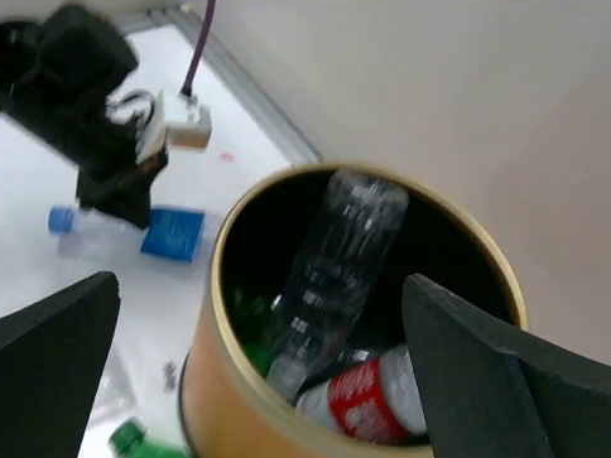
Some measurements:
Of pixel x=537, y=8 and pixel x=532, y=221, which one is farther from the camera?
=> pixel x=532, y=221
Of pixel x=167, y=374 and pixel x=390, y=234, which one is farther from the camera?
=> pixel x=167, y=374
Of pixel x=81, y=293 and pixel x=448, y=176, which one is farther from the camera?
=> pixel x=448, y=176
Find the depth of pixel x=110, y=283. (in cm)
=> approximately 14.1 centimeters
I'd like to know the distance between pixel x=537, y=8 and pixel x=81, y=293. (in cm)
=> approximately 46.5 centimeters
